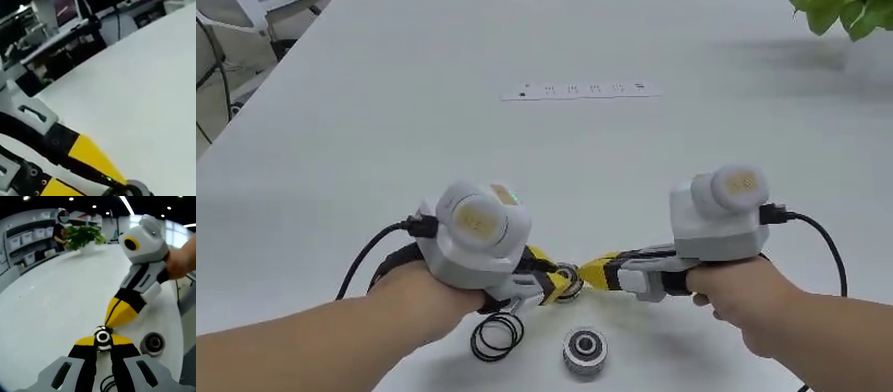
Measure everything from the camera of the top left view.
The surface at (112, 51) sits 594 millimetres from the camera.
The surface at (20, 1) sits 4083 millimetres from the camera.
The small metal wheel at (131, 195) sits 134 millimetres from the camera.
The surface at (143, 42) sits 534 millimetres from the camera.
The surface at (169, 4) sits 1729 millimetres from the camera.
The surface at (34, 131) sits 153 millimetres from the camera.
